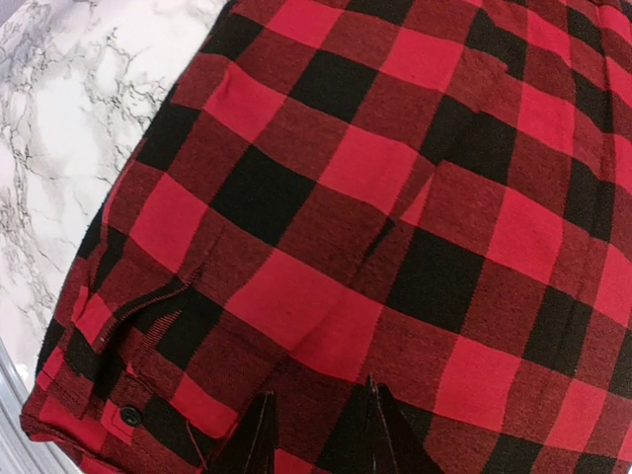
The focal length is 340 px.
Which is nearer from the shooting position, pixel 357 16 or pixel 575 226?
pixel 575 226

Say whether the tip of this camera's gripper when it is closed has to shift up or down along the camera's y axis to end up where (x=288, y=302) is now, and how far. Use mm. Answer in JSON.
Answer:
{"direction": "up", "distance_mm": 22}

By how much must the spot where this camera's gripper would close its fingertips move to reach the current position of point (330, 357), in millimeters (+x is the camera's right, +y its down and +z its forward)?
(9, 1, 46)

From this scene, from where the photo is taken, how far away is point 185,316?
5.58 inches

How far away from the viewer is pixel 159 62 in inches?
7.75

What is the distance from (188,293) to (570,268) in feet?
0.634

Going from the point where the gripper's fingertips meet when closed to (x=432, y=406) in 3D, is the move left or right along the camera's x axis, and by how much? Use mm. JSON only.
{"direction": "right", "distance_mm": 54}

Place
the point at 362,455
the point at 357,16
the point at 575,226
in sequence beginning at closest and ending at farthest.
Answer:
1. the point at 362,455
2. the point at 575,226
3. the point at 357,16

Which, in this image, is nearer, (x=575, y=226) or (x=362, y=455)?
(x=362, y=455)

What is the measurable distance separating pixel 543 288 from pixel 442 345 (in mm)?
62

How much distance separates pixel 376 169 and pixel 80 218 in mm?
177

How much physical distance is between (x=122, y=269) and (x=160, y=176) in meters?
0.050

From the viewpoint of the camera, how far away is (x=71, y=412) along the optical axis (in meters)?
0.121

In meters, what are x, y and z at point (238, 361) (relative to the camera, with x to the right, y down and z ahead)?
(-0.029, 0.054, 0.135)

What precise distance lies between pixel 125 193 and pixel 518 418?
0.757ft

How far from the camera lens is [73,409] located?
122 millimetres

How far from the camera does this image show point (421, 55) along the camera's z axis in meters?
0.168

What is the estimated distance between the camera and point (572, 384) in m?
0.130

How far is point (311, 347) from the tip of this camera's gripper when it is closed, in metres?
0.048

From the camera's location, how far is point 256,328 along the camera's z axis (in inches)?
5.59

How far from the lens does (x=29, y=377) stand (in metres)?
0.162

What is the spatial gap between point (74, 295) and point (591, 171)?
0.304m

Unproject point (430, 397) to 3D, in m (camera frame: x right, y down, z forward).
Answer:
(0.054, 0.072, 0.133)

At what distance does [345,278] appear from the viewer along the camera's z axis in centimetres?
15.0

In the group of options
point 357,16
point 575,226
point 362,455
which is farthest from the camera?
point 357,16

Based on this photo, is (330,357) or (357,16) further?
(357,16)

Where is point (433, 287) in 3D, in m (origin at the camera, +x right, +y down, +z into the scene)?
(0.058, 0.025, 0.150)
